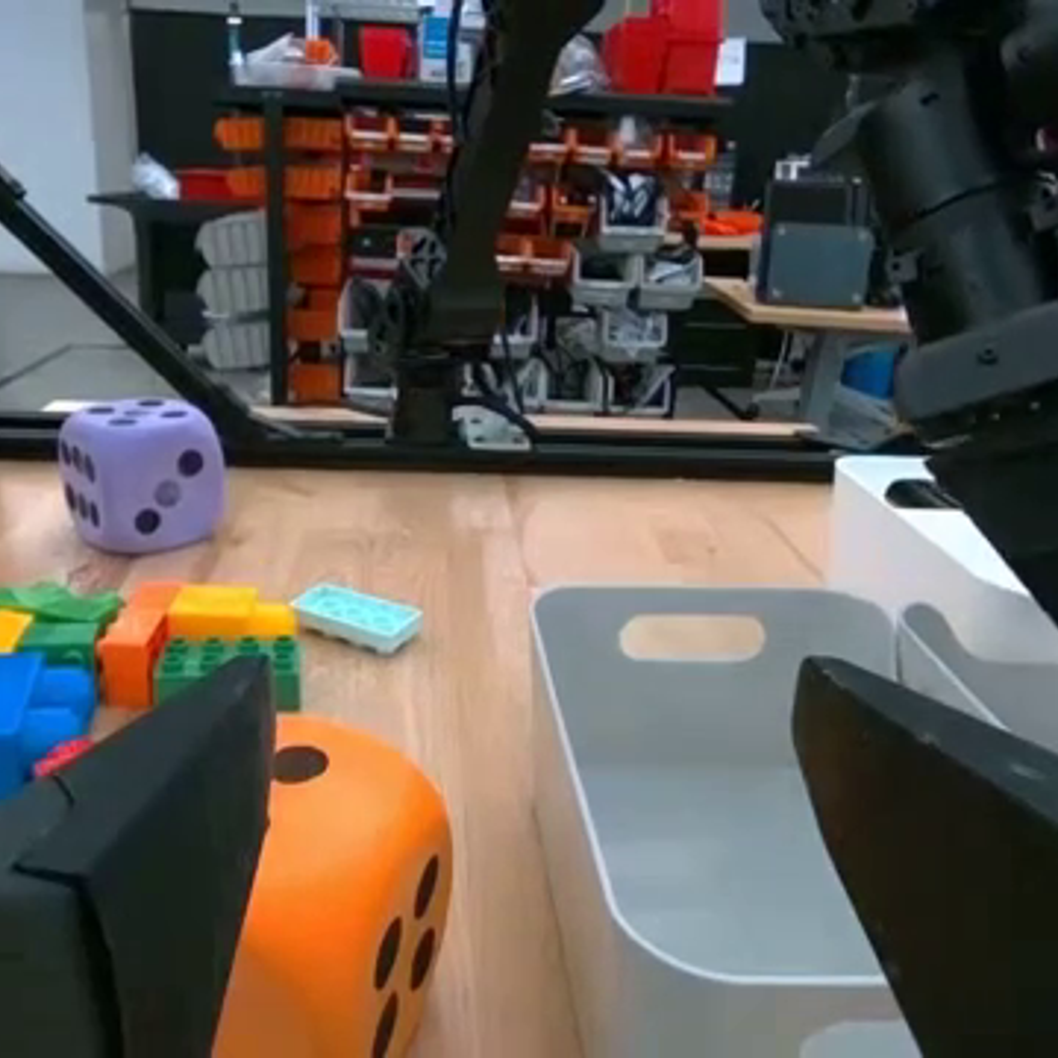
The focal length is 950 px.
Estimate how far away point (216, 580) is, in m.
0.544
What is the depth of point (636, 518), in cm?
66.5
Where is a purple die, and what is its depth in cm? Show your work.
Pixel: (136, 451)
Endpoints: (63, 474), (224, 474)
Apparent size = 224 - 63 = 161 px
True size ≈ 9.6 cm
Depth = focal length × true size / apparent size = 950 × 9.6 / 161 = 56.6 cm
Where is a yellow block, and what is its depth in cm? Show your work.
Pixel: (207, 615)
Endpoints: (168, 612), (251, 612)
Apparent size = 251 - 168 = 83 px
True size ≈ 3.7 cm
Depth = focal length × true size / apparent size = 950 × 3.7 / 83 = 42.3 cm
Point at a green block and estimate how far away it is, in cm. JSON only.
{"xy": [45, 601], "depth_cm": 44.4}
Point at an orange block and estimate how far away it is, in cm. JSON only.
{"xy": [130, 648], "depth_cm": 41.0}
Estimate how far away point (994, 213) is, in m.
0.318
